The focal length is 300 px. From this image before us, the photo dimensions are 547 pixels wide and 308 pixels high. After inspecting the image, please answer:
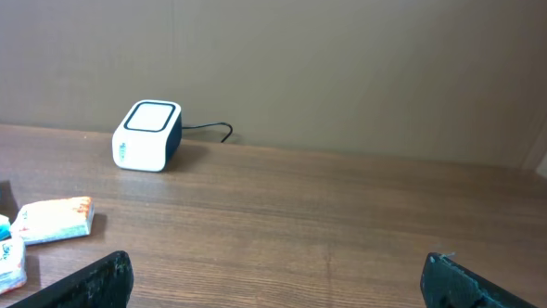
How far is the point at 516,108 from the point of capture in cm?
58.9

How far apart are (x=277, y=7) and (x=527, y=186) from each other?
58.0cm

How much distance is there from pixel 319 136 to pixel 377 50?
200 millimetres

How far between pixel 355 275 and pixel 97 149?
1.633 ft

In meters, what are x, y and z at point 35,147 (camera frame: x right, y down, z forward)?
(-0.434, -0.011, 0.550)

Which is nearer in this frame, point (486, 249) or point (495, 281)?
point (495, 281)

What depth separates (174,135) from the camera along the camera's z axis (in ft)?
1.750

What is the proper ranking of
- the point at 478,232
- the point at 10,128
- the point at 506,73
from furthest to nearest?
the point at 10,128 → the point at 506,73 → the point at 478,232

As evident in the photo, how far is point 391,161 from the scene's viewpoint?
615 mm

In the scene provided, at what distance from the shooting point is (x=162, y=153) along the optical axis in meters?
0.492

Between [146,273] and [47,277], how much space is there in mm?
95

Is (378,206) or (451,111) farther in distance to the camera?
(451,111)

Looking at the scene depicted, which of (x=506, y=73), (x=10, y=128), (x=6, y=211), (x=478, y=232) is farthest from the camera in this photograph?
(x=10, y=128)

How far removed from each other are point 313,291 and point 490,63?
54.4 centimetres

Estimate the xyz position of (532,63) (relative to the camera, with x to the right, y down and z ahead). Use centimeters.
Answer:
(48.7, -17.0, 55.4)

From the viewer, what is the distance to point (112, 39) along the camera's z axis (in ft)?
1.884

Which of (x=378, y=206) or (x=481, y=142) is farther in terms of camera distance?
(x=481, y=142)

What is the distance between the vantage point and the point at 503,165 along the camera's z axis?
2.102 ft

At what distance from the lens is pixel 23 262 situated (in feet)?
0.960

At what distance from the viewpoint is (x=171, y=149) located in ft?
1.747

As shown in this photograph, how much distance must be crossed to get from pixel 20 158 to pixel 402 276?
620 mm

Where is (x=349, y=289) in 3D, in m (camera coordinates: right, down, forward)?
(0.082, 0.144, 0.317)

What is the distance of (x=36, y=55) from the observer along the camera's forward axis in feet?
1.947
